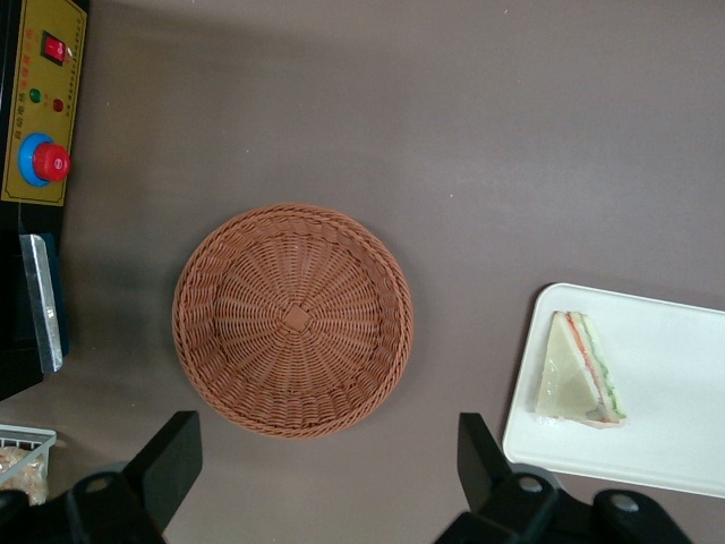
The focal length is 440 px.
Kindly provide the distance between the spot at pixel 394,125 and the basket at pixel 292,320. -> 28.2 cm
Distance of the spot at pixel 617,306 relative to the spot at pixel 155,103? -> 65.9 cm
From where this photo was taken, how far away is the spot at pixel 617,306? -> 59.2 cm
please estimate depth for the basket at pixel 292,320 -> 57.1 cm
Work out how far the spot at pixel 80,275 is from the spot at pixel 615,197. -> 71.1 cm
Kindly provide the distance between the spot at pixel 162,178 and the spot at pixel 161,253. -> 9.6 cm
